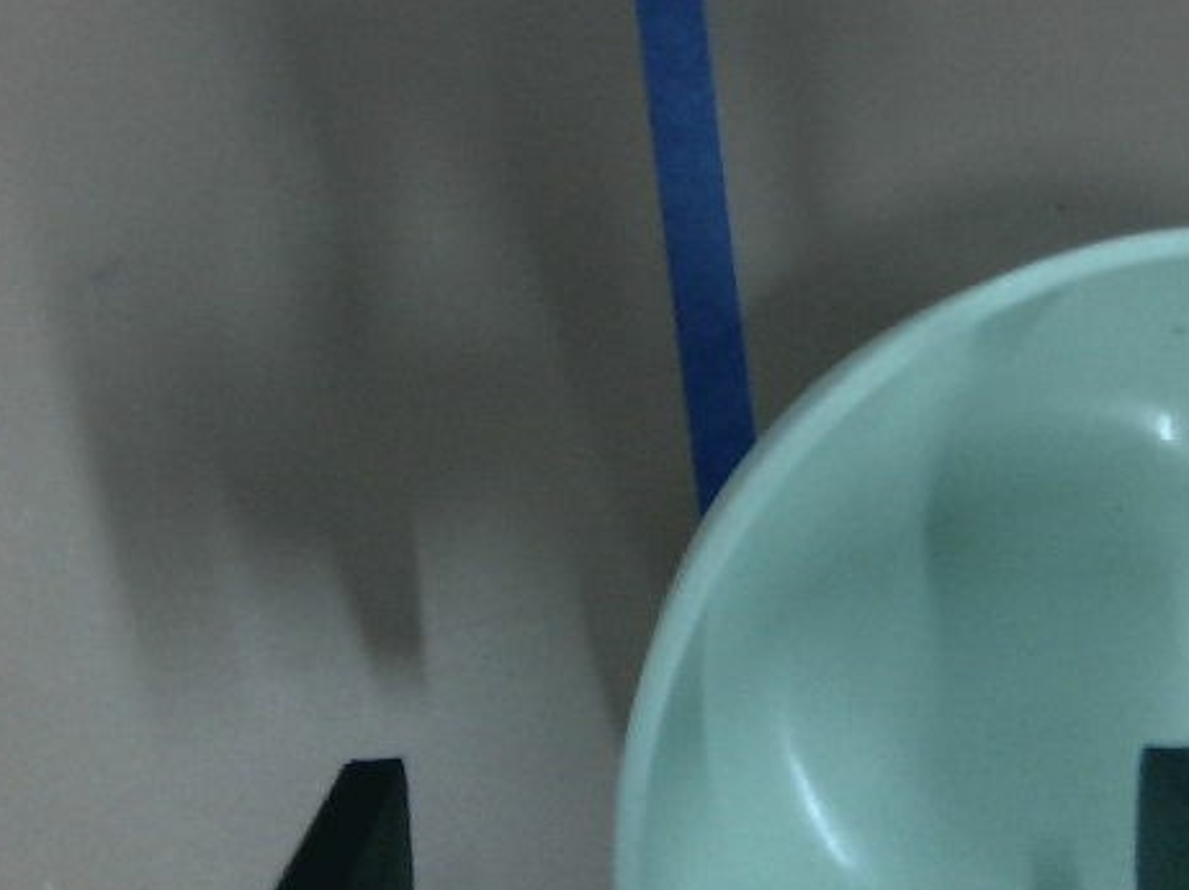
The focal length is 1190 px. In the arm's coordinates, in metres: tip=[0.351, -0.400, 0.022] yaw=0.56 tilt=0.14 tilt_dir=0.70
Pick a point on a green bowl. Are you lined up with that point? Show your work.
Green bowl: pixel (1156, 490)
Where the gripper would land: (747, 739)
Error right in the image: about 0.064 m
Error up in the image: about 0.034 m
Image right, in the arm's axes = (cos(yaw), sin(yaw)) = (cos(0.56), sin(0.56)) = (0.847, 0.531)
Image up, in the arm's axes = (-sin(yaw), cos(yaw)) = (-0.531, 0.847)
Move = error right * image right + error up * image up = 0.064 * (0.847, 0.531) + 0.034 * (-0.531, 0.847) = (0.036, 0.063) m
New position = tip + move = (0.351, -0.400) + (0.036, 0.063) = (0.387, -0.337) m
Length of the move = sqrt(0.036^2 + 0.063^2) = 0.073 m
Lined up (within 0.02 m)? 0.073 >= 0.02, so no
